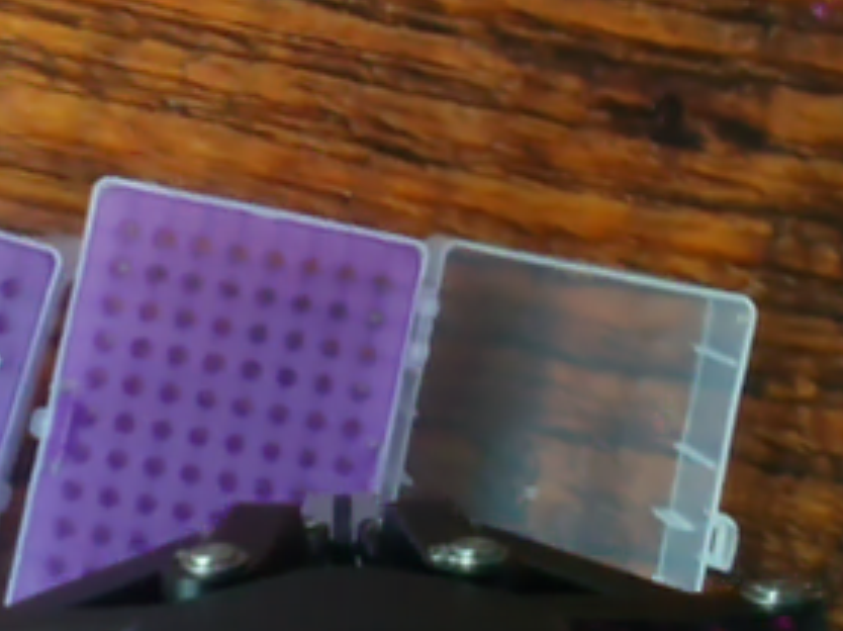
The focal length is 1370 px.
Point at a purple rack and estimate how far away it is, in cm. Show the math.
Pixel: (244, 304)
Edges: (51, 387), (381, 456)
Size in the image = √((381 − 51)² + (456 − 387)²) = 337 px
Physical size ≈ 8.1 cm
Distance = focal length × physical size ÷ size in the image = 1370 × 8.1 ÷ 337 = 32.9 cm
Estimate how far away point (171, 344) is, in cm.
32.8
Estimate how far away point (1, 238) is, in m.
0.33
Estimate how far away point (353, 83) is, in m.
0.38
